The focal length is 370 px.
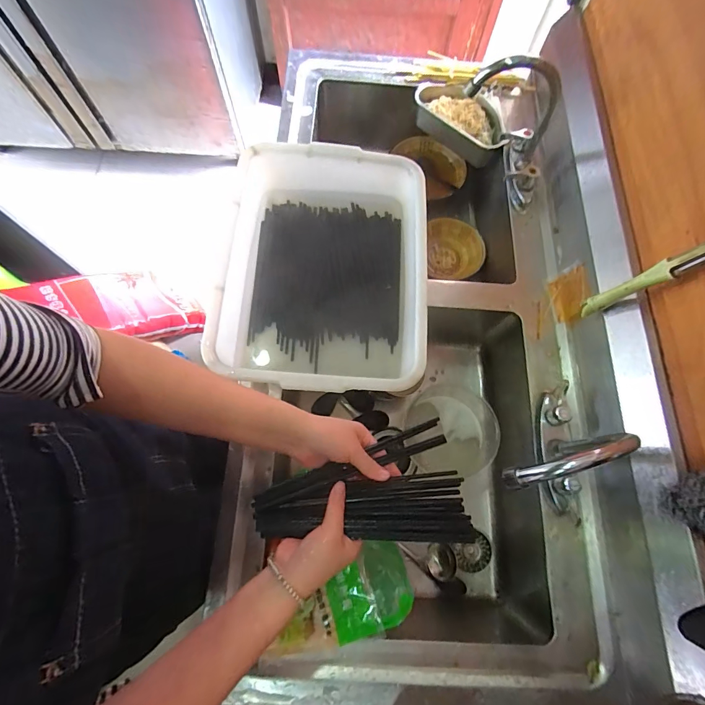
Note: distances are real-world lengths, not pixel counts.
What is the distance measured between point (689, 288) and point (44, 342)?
667 millimetres

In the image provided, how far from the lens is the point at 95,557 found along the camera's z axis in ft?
0.763

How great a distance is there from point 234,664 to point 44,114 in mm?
1775

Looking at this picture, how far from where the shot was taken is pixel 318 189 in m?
0.669

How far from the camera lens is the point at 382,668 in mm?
476

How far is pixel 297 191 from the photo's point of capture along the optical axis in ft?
2.205

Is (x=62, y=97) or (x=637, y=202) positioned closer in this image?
(x=637, y=202)

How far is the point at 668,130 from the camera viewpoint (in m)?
0.507

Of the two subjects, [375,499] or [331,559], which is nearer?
[331,559]

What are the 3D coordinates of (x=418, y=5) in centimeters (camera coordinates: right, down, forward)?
(23.7, -124.6, 133.2)

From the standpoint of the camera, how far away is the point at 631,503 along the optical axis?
1.694 feet

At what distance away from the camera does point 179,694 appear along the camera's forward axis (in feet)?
0.999

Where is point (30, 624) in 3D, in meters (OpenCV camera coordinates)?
(-0.164, 0.138, 0.189)

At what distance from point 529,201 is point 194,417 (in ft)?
2.269

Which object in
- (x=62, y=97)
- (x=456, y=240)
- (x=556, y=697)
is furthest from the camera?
(x=62, y=97)

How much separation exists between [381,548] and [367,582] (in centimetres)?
7.4

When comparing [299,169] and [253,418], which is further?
[299,169]

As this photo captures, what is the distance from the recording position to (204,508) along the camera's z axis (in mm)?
531

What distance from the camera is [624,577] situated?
50.3 cm

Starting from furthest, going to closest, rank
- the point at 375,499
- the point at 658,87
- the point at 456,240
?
the point at 456,240 > the point at 658,87 > the point at 375,499

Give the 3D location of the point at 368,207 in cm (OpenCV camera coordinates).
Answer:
(2.9, -26.2, 67.0)

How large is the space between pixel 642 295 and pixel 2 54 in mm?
1780

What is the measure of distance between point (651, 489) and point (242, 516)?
22.68 inches
